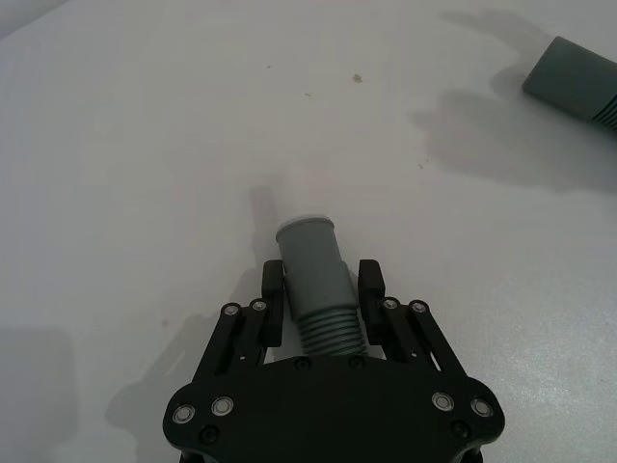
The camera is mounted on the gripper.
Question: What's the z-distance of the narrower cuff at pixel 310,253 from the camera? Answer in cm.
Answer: 15.2 centimetres

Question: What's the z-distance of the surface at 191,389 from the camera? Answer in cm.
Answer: 10.0 centimetres

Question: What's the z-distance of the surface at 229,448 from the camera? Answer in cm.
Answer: 8.7 centimetres

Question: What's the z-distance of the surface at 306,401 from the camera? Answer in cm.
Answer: 9.5 centimetres

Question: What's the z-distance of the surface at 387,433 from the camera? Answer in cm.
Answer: 8.9 centimetres

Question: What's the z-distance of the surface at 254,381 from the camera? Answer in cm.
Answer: 10.2 centimetres

